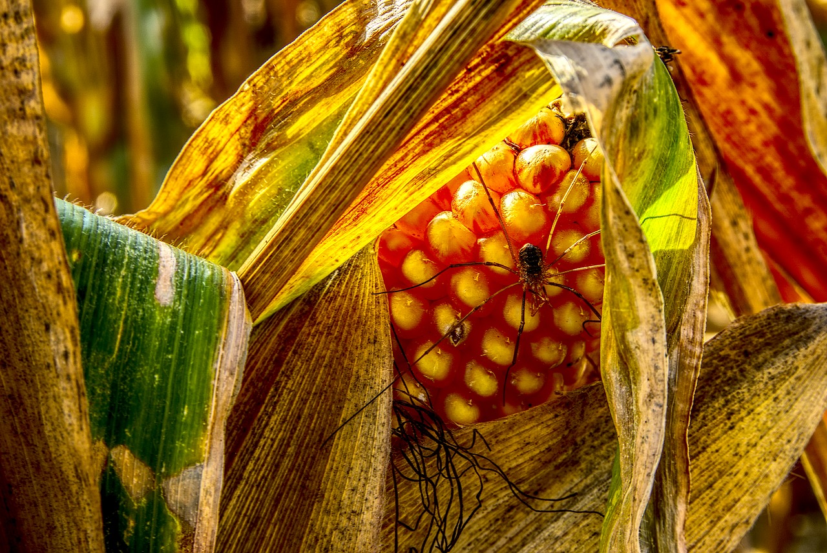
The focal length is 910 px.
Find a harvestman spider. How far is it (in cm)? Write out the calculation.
Pixel: (525, 277)
Opposite edges: (391, 384), (592, 150)
Size in pixels = sqrt((592 - 391)^2 + (384 - 150)^2) = 308 px
True size ≈ 4.5 cm
Distance = focal length * true size / size in pixels = 910 * 4.5 / 308 = 13.3 cm
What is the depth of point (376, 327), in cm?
12.8
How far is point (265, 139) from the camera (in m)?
0.145
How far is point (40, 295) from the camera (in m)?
0.102
